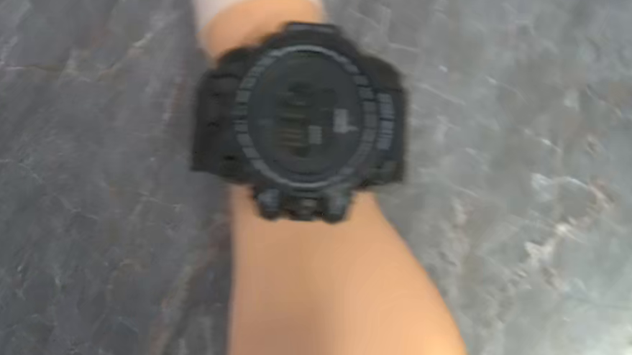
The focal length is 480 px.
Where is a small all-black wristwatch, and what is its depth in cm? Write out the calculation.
Position in the image: (298, 103)
Edges: (196, 116), (405, 127)
Apparent size = √((405 − 196)² + (127 − 116)²) = 209 px
True size ≈ 6.1 cm
Depth = focal length × true size ÷ apparent size = 480 × 6.1 ÷ 209 = 14.0 cm
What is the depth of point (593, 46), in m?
0.19
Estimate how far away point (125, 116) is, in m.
0.22
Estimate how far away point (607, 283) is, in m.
0.18
